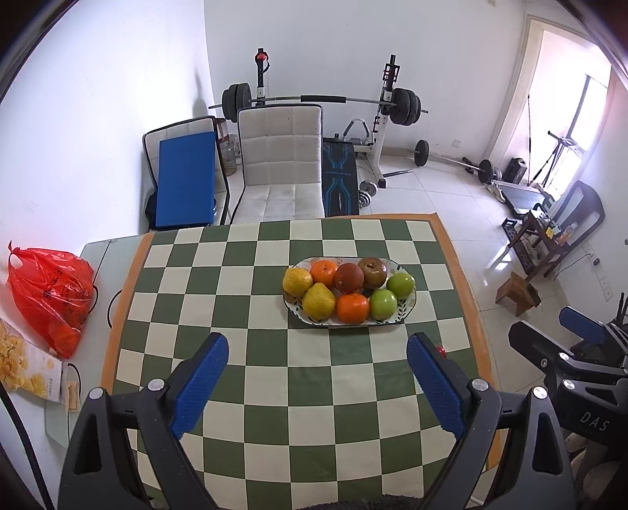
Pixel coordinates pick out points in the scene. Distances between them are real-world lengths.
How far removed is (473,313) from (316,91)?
200.8cm

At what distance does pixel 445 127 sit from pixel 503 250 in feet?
4.532

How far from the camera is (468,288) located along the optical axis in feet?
1.659

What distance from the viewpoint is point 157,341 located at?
16.24 inches

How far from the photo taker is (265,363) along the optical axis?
409 mm

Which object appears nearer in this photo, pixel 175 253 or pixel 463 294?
pixel 463 294

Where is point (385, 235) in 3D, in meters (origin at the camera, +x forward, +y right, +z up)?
(0.595, 0.179, 0.081)

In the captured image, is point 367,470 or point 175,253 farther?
point 175,253

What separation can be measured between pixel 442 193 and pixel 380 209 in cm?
74.1

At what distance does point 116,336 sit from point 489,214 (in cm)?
263.2

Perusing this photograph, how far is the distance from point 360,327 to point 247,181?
981mm

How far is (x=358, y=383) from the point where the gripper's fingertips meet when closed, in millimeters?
324

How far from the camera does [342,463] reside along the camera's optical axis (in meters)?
0.305

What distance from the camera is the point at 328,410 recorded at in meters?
0.363

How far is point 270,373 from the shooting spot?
0.398m

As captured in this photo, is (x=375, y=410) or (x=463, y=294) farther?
(x=463, y=294)

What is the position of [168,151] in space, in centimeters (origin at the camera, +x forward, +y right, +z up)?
(86.4, -67.5, 53.2)

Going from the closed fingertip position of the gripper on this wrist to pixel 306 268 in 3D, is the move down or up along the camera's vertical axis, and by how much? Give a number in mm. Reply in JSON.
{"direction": "up", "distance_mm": 31}

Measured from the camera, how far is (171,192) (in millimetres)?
911

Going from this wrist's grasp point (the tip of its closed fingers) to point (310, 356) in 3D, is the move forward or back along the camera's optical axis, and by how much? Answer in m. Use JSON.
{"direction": "forward", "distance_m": 0.290}

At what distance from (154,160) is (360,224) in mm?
1066

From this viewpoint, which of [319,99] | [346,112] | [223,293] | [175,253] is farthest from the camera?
[346,112]

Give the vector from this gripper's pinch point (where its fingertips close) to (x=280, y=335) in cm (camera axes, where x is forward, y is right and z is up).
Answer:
(31.1, -6.6, -9.6)

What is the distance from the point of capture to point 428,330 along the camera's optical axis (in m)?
0.451

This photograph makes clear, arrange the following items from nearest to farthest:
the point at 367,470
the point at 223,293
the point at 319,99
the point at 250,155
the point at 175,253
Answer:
the point at 367,470, the point at 223,293, the point at 175,253, the point at 250,155, the point at 319,99

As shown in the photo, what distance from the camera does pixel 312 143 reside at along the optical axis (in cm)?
101.8

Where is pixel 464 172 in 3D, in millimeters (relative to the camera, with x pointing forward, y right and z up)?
(2239, 1724, 1096)
